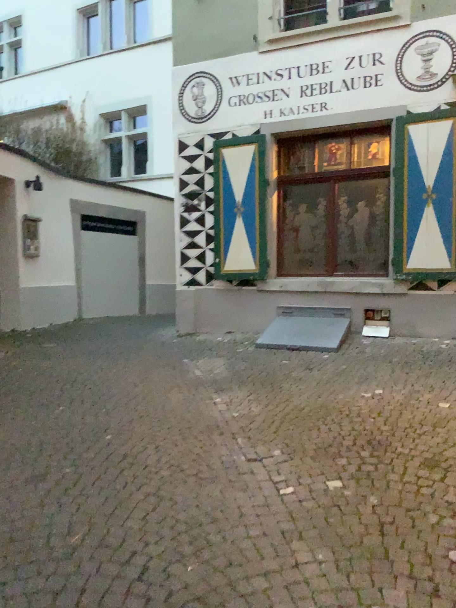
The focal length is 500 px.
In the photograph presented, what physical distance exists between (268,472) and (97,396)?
6.04 feet

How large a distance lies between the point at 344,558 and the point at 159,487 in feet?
3.30

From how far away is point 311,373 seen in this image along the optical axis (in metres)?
4.88

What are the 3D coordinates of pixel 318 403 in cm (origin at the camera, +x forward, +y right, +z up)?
(397, 72, -84)

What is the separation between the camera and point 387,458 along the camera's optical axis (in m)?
2.94

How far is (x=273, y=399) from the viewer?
165 inches

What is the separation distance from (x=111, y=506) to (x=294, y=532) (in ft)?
2.83

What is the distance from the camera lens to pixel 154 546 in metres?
2.09

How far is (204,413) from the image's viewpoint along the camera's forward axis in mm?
3873

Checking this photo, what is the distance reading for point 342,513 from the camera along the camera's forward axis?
240cm

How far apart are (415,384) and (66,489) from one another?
2935 millimetres

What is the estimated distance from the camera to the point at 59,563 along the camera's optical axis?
1.94 meters

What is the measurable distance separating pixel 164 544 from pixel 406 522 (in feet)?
3.60

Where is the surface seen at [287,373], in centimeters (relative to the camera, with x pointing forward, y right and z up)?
(495, 59, -74)

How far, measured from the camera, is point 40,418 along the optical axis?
3.56 metres

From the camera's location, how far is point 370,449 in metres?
3.09

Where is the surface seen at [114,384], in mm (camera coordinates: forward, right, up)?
(4516, -1014, -784)
